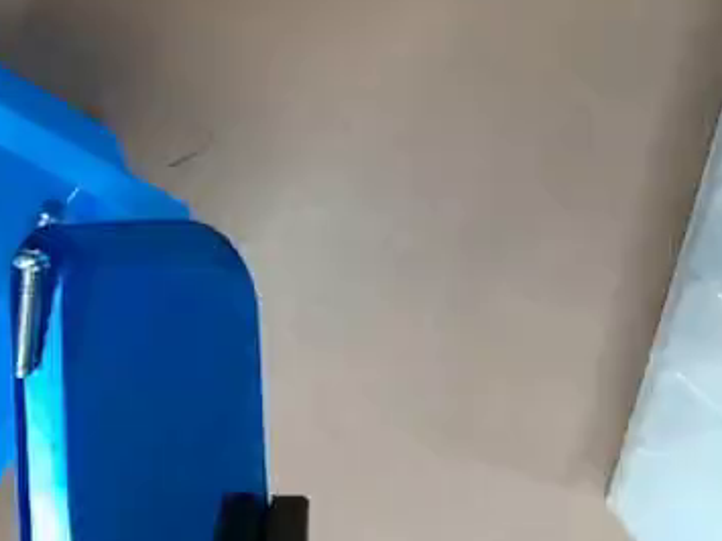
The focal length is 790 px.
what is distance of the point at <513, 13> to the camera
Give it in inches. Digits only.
12.5

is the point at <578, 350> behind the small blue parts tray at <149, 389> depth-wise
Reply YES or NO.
YES

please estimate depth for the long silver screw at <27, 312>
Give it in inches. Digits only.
6.4

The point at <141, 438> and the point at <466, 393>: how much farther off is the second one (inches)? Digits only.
9.7

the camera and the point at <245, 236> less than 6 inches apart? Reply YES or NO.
NO

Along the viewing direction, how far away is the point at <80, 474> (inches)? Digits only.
6.5

